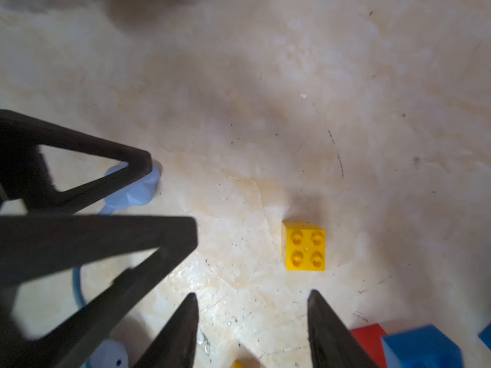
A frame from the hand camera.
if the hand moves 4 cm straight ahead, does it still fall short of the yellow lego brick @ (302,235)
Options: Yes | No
Yes

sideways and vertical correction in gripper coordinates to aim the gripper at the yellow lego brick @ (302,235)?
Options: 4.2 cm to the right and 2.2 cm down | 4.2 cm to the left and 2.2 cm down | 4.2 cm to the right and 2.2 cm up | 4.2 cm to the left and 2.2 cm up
4.2 cm to the right and 2.2 cm down

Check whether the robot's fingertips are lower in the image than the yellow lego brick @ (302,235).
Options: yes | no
yes

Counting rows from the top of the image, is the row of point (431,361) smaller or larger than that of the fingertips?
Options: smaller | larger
larger

